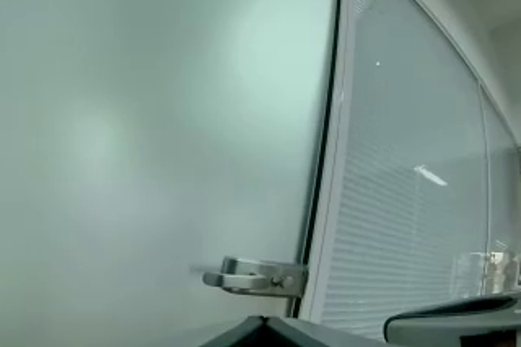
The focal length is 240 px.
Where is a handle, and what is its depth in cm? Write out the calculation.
Position in the image: (258, 281)
Endpoints: (200, 271), (306, 283)
Apparent size = sqrt((306 - 200)^2 + (283 - 271)^2) = 107 px
Actual size: about 21.4 cm
Distance = focal length * actual size / apparent size = 240 * 21.4 / 107 = 48.0 cm
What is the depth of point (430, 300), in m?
0.770
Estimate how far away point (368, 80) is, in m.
0.641
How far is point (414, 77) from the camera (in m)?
0.770
